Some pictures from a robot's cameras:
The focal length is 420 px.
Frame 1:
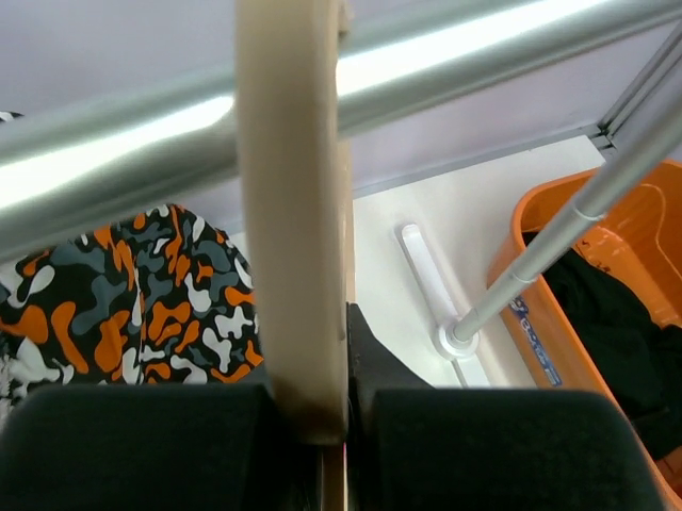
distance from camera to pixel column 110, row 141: 0.06 m
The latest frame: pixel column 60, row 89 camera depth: 0.38 m
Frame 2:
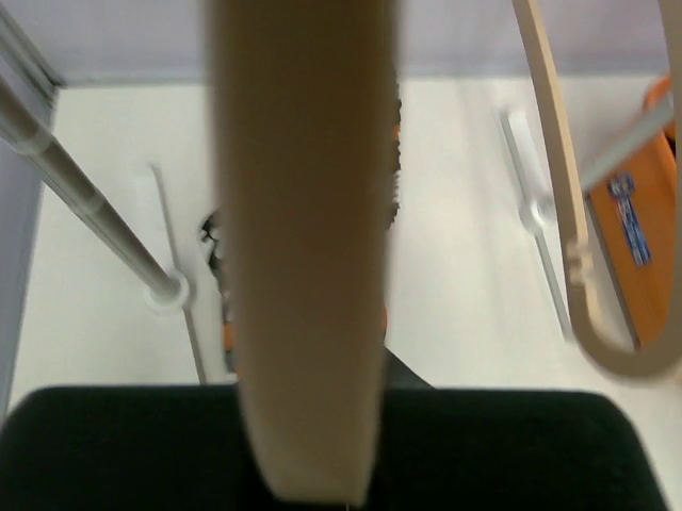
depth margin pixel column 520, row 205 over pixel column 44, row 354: 0.13 m
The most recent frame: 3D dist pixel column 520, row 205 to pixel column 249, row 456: 0.64 m
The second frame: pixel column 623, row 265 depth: 0.54 m
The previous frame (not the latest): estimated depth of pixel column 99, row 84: 0.39 m
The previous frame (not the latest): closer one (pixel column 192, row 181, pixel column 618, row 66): Pixel column 192, row 181
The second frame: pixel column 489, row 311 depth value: 0.55 m
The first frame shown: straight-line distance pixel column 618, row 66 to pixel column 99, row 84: 0.73 m
